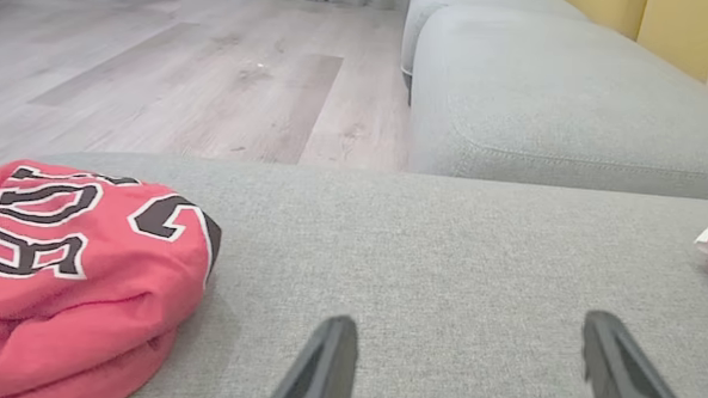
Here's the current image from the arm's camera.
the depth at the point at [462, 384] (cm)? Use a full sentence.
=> In camera coordinates, the point at [462, 384] has a depth of 26cm.
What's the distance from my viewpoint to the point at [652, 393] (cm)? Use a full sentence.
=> The z-distance from the camera to the point at [652, 393] is 7cm.
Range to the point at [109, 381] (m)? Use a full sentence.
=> Along the camera's viewing axis, the point at [109, 381] is 0.24m out.
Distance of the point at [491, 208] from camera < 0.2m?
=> No
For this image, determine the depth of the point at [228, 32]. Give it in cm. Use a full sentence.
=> From where the picture was taken, the point at [228, 32] is about 275cm away.
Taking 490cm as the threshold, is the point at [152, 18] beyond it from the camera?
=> No
